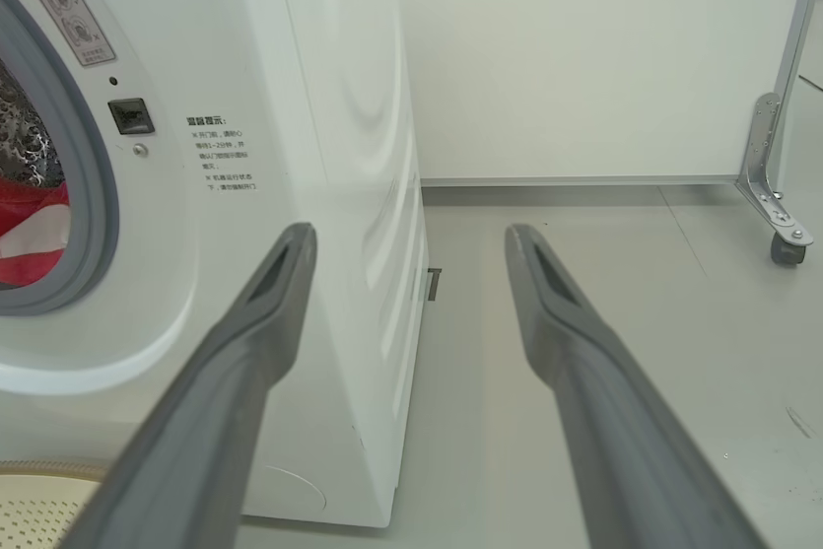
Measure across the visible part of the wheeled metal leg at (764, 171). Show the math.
Physical span ~ 25.5 cm
Edge pixels: (752, 117), (786, 264)
Span in the image = sqrt((786 - 752)**2 + (264 - 117)**2) = 151 px
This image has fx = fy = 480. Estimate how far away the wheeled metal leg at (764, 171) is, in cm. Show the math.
Depth = focal length * physical span / span in the image = 480 * 25.5 / 151 = 81.1 cm
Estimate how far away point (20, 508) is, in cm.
48.4
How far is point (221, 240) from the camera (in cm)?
30.2
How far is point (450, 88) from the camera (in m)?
0.863
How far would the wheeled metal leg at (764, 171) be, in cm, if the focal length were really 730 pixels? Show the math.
Depth = focal length * physical span / span in the image = 730 * 25.5 / 151 = 123.3 cm
